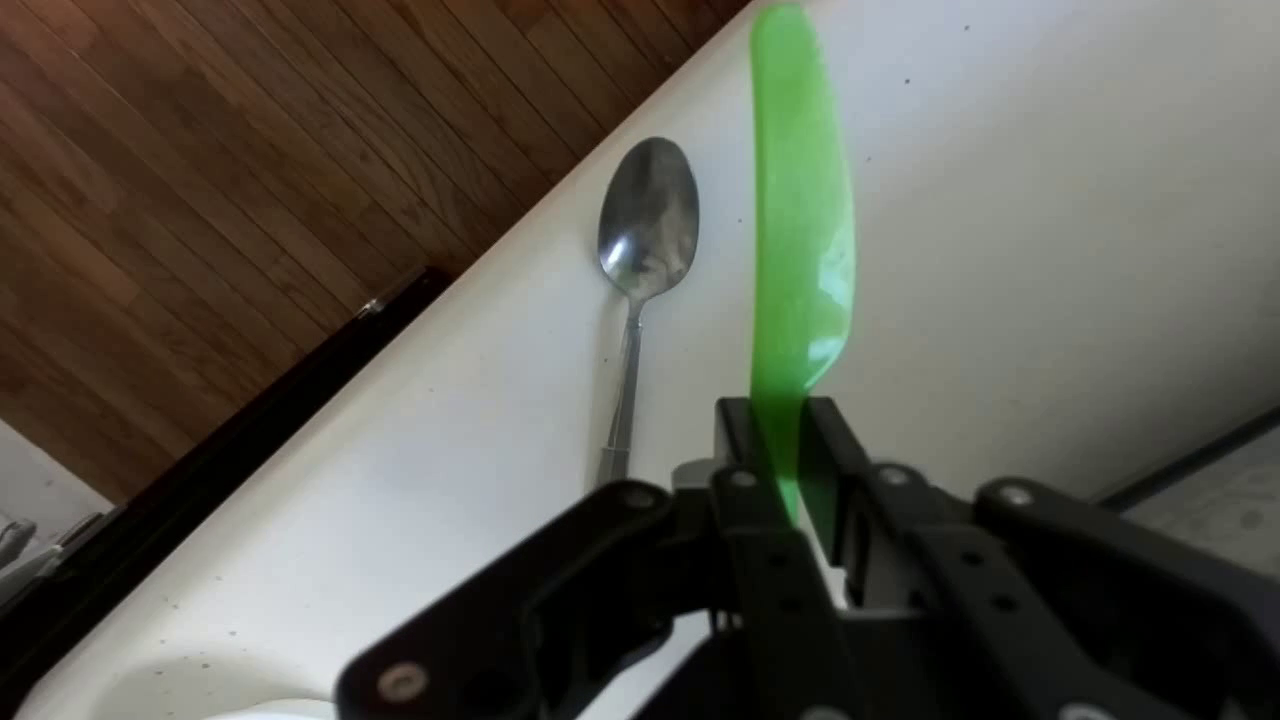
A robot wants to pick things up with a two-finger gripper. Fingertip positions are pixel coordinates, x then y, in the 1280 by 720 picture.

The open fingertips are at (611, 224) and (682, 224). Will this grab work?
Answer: No

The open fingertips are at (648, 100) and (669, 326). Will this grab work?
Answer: Yes

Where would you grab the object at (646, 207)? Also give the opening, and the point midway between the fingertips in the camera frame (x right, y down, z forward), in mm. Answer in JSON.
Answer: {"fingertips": [[566, 226], [727, 223]], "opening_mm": 56, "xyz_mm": [1, -48, 252]}

